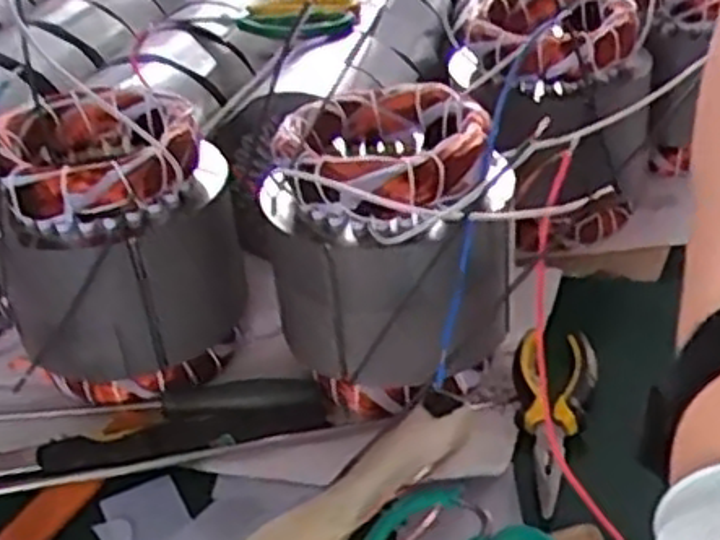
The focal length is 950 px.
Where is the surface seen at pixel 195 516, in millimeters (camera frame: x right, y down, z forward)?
(-96, 144, 555)

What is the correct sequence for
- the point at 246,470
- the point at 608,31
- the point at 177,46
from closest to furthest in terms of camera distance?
the point at 246,470, the point at 608,31, the point at 177,46

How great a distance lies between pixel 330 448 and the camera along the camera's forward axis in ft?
1.926

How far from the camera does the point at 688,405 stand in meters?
0.219

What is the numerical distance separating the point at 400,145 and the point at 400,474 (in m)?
0.215

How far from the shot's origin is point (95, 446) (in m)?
0.583

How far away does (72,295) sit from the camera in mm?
558

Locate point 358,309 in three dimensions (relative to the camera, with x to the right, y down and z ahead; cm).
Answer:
(-0.1, 2.3, 55.3)

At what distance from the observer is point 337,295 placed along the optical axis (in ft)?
1.801

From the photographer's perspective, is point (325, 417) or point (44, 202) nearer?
point (44, 202)

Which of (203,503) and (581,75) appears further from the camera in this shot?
(581,75)

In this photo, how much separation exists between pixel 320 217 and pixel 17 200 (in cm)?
18.2

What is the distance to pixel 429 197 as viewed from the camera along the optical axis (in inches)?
20.55

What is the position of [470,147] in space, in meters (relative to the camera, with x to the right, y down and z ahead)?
(0.062, -0.069, 0.529)

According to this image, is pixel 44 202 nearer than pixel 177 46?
Yes

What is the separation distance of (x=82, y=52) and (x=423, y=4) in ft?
1.062

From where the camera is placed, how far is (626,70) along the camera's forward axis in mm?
699

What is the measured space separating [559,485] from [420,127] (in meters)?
0.239

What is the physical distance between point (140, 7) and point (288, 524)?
2.353 feet

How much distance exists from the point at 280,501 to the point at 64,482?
0.430 feet

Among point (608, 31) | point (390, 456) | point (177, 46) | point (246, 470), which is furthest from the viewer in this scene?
point (177, 46)

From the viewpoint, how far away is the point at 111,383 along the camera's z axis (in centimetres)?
62.3

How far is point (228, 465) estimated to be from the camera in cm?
58.3
